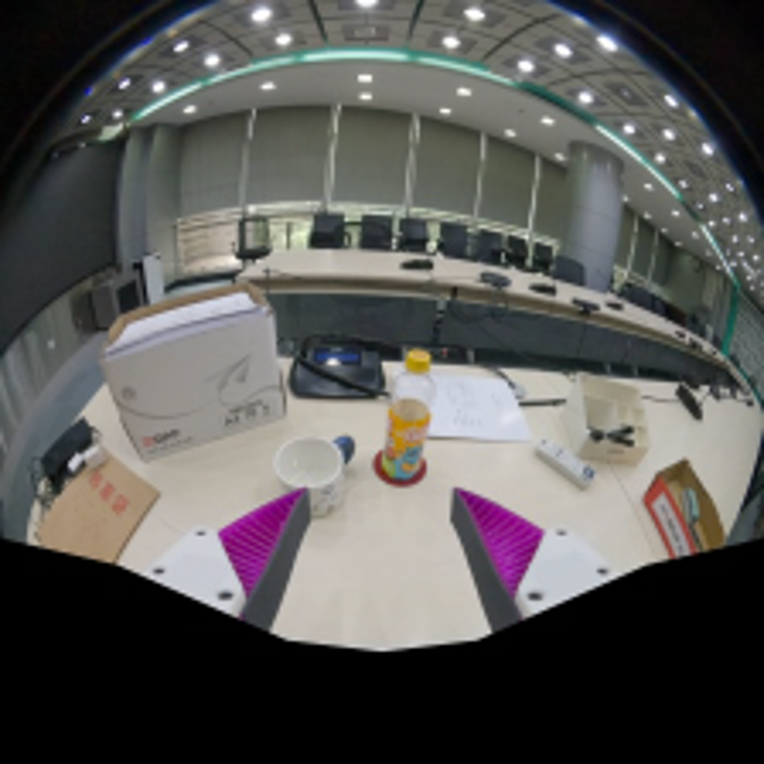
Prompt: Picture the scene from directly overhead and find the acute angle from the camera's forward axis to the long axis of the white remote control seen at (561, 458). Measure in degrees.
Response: Approx. 40 deg.

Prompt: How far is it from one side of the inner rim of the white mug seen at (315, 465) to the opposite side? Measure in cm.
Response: Approx. 8.6 cm.

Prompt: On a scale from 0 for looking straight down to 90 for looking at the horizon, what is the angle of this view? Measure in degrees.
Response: Approx. 57 deg.

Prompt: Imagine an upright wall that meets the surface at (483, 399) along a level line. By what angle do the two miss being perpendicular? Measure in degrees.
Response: Approx. 2 deg.

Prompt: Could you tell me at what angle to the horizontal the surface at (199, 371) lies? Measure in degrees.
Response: Approx. 90 deg.

